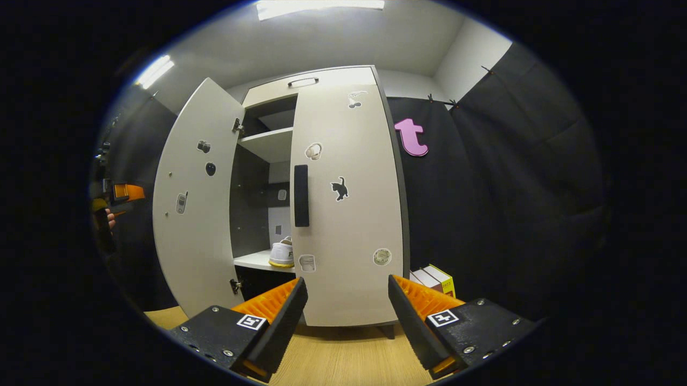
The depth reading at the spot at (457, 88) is one hundred fifteen centimetres.
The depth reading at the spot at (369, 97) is forty-five centimetres.
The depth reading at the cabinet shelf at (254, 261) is forty-six centimetres.
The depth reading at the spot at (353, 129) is forty-three centimetres.
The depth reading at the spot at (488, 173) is sixty-seven centimetres.
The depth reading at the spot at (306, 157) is forty-two centimetres.
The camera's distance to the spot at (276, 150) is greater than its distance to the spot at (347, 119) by twenty centimetres.
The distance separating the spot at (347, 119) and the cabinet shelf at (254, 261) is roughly fifty-six centimetres.
